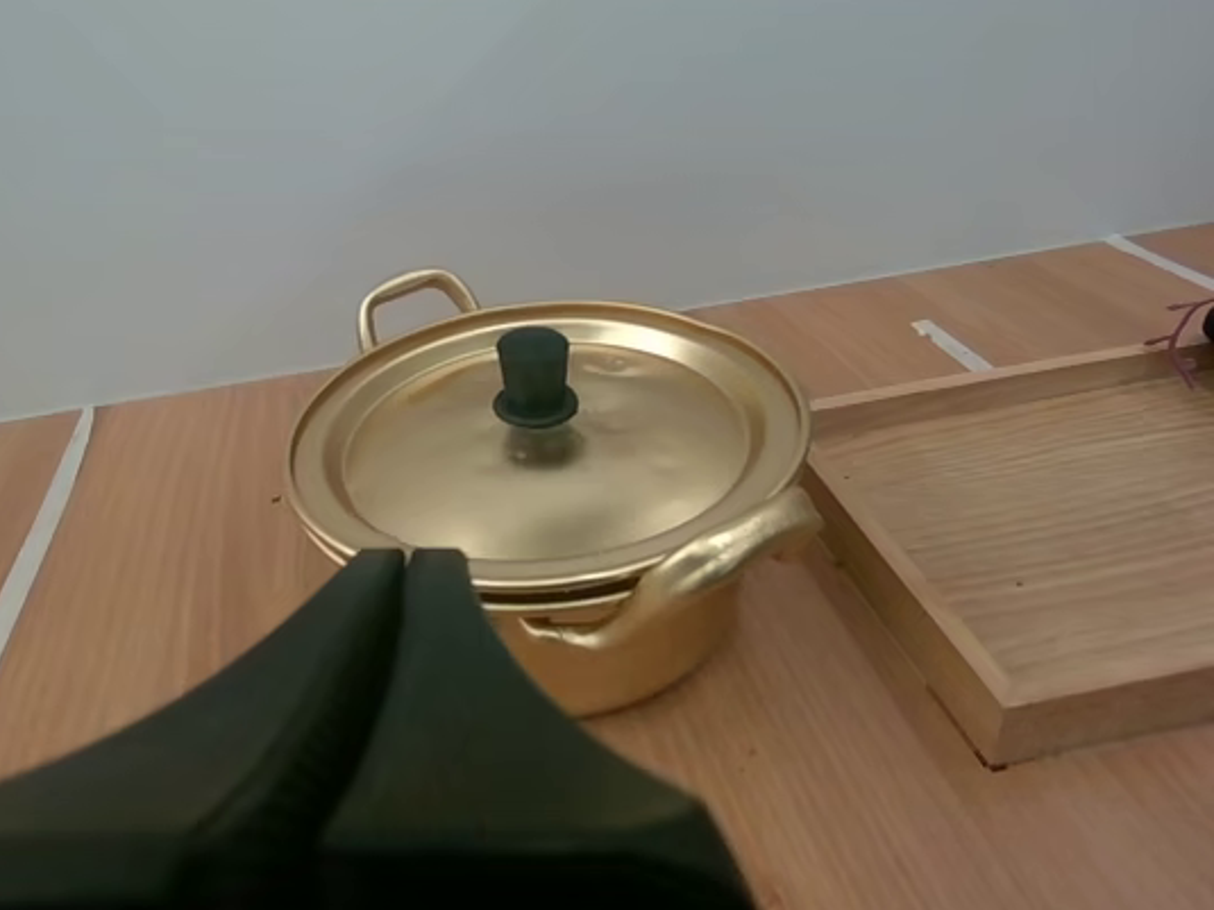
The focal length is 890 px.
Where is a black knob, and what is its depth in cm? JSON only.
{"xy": [536, 398], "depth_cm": 28.4}
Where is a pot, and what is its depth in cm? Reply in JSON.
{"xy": [607, 450], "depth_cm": 27.4}
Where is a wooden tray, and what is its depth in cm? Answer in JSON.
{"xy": [1019, 516], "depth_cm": 32.5}
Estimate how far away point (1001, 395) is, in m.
0.38
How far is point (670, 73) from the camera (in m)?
0.45
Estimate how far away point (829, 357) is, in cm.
45.5
